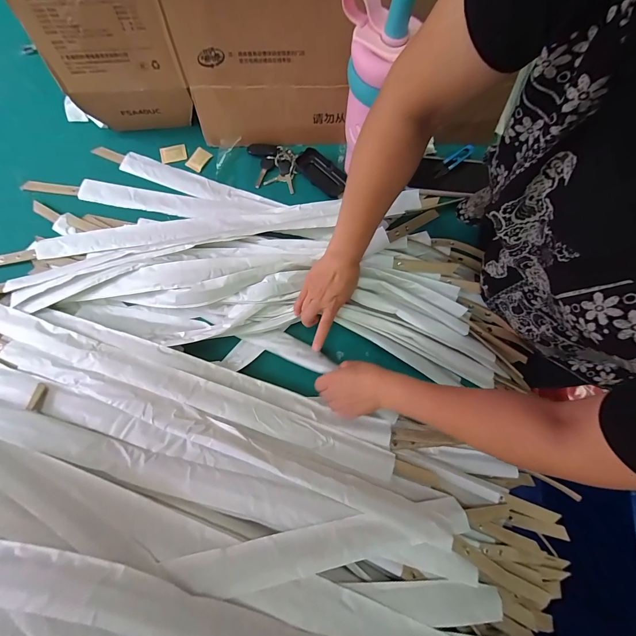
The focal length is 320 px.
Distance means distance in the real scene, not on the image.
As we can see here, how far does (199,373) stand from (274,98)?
0.506 m

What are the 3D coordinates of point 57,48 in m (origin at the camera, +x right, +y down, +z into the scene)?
(-0.409, -0.424, 0.503)

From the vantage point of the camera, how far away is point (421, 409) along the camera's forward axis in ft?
1.283

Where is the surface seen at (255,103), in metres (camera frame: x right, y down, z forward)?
(-0.116, -0.395, 0.590)

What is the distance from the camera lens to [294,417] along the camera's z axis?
507 millimetres

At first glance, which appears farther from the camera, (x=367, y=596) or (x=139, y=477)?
(x=139, y=477)

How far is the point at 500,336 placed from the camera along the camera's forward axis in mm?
559

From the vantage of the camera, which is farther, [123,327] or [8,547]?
[123,327]

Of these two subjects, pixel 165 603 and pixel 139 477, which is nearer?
pixel 165 603

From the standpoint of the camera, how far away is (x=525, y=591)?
1.493 ft

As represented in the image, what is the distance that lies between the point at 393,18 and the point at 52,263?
2.189 ft

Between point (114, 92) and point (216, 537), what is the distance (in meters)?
0.713

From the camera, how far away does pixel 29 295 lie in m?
0.551

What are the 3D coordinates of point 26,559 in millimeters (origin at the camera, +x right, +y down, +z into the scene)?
(-276, 229, 304)

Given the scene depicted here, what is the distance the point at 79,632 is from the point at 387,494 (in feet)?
1.114

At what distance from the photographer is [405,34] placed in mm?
378

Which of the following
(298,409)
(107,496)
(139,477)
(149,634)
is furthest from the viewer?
(298,409)

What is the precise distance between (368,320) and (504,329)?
0.241 meters

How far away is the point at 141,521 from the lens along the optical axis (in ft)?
1.179

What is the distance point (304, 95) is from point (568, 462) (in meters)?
0.661

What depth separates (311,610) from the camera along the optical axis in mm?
335

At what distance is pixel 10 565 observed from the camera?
0.299 m

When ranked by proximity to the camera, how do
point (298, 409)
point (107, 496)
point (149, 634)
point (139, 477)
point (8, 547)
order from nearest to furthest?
point (149, 634)
point (8, 547)
point (107, 496)
point (139, 477)
point (298, 409)
